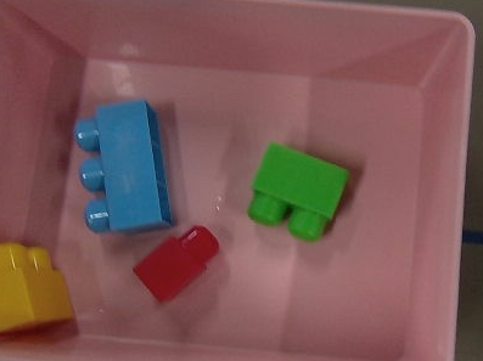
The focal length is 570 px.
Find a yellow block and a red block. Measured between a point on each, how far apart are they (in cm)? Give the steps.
Yellow block: pixel (23, 294), depth ≈ 37.2 cm
Red block: pixel (175, 263), depth ≈ 40.3 cm
Difference across the image ≈ 9.4 cm
Depth difference = 40.3 - 37.2 = 3.1 cm
Straight-line distance = √(difference across the image² + depth difference²) = √(9.4² + 3.1²) = 9.9 cm
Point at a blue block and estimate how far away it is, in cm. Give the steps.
Position in the image: (129, 171)
Edge pixels: (112, 105), (130, 232)
Span in pixels = √((130 - 112)² + (232 - 105)²) = 128 px
Real span ≈ 9.6 cm
Distance from the camera = focal length · real span / span in pixels = 570 · 9.6 / 128 = 42.8 cm
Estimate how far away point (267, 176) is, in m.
0.41
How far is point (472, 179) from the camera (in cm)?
44.7
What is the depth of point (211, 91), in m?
0.45
